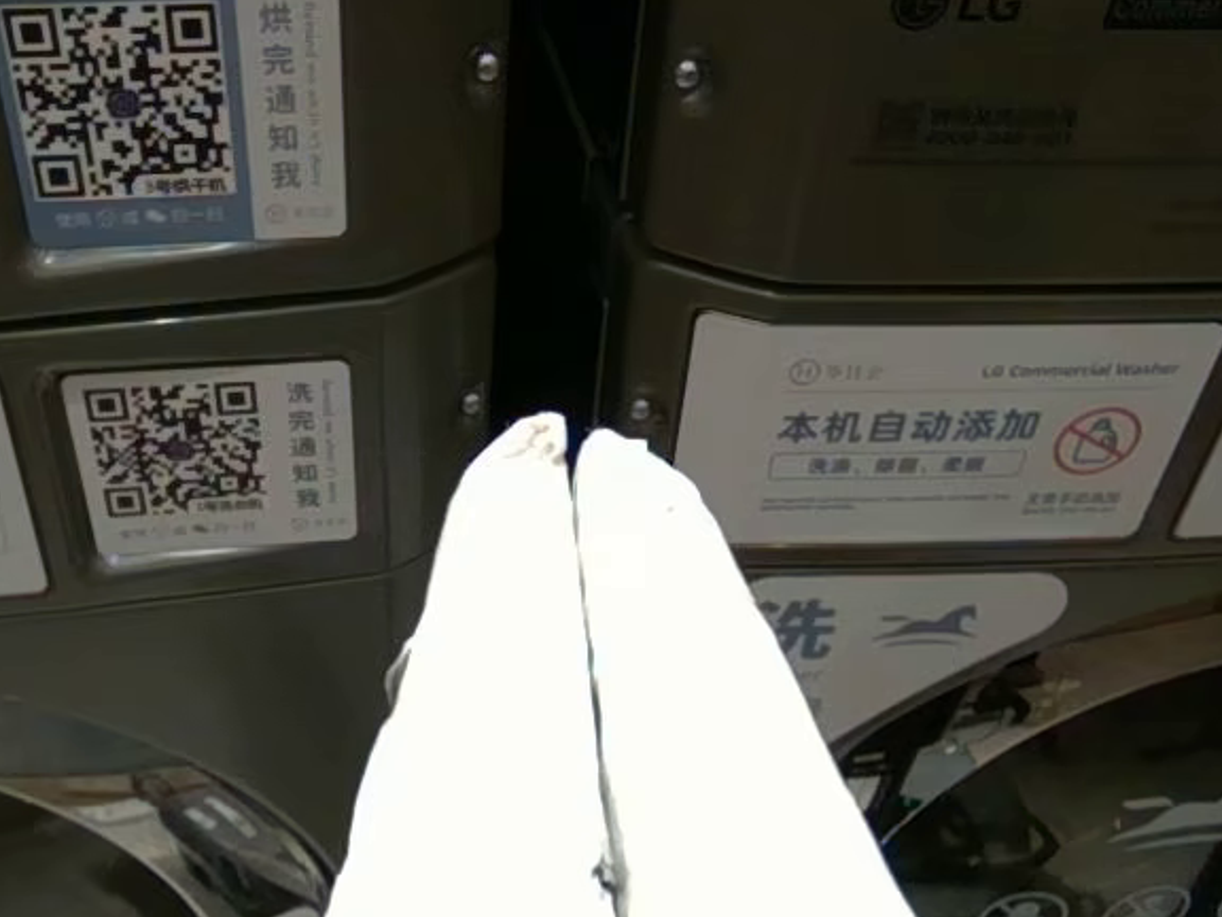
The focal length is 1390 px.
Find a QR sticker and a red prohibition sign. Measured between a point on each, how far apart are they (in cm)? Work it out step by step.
QR sticker: at (115, 60), depth ~ 40.7 cm
Red prohibition sign: at (1095, 442), depth ~ 54.0 cm
Gap across the image ~ 36.7 cm
Depth gap = 54.0 - 40.7 = 13.3 cm
Total distance = sqrt(gap across the image**2 + depth gap**2) = sqrt(36.7**2 + 13.3**2) = 39.0 cm
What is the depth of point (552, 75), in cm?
50.5
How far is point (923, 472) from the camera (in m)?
0.548
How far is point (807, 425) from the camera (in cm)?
53.0
